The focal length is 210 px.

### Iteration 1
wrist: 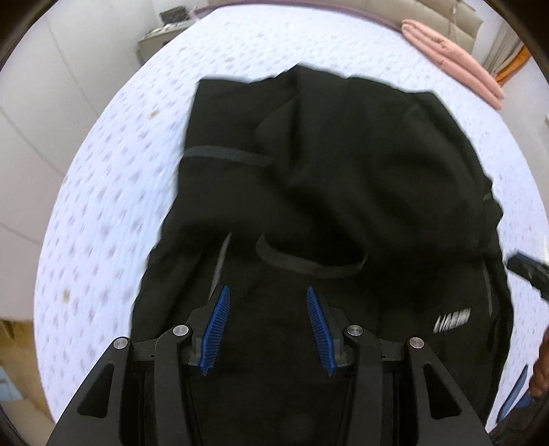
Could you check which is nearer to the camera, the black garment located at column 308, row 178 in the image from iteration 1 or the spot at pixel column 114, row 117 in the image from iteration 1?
The black garment located at column 308, row 178 in the image from iteration 1, I think.


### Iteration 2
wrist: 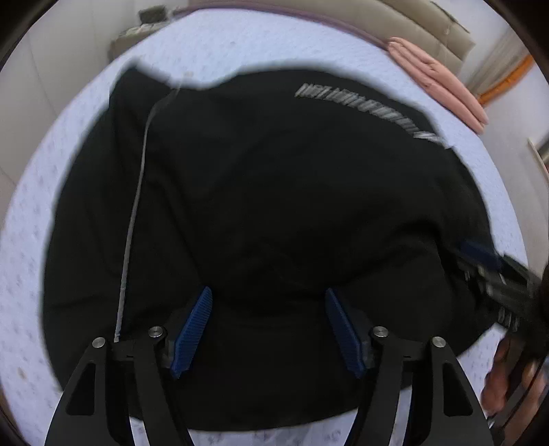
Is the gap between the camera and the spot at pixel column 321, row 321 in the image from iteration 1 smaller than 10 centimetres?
yes

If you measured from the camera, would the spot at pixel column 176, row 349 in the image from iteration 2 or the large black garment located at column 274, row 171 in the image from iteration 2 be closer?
Should be the spot at pixel column 176, row 349 in the image from iteration 2.

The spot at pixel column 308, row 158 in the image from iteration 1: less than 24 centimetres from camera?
yes

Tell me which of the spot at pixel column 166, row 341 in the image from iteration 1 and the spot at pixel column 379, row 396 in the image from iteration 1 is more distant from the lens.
the spot at pixel column 166, row 341 in the image from iteration 1

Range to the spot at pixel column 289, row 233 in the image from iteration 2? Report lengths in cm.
Its depth is about 11.2 centimetres.

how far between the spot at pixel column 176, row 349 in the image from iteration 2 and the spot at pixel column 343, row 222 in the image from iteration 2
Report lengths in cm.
10.1 centimetres

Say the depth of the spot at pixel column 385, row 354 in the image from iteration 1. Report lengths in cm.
6.0 centimetres or so.

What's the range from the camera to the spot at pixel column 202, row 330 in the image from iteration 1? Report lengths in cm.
7.3 centimetres from the camera.

